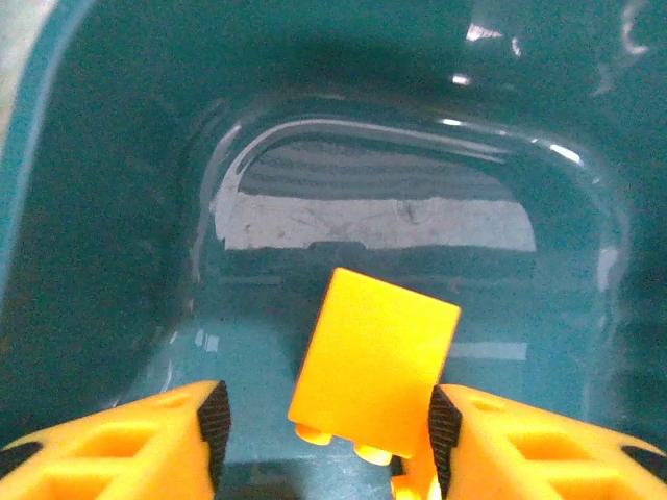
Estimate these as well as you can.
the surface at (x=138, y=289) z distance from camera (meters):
0.10
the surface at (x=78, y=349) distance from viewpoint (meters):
0.08
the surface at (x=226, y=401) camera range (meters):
0.09
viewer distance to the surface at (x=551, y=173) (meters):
0.13
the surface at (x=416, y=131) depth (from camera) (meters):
0.13
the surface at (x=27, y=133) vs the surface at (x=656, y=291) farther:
surface at (x=656, y=291)
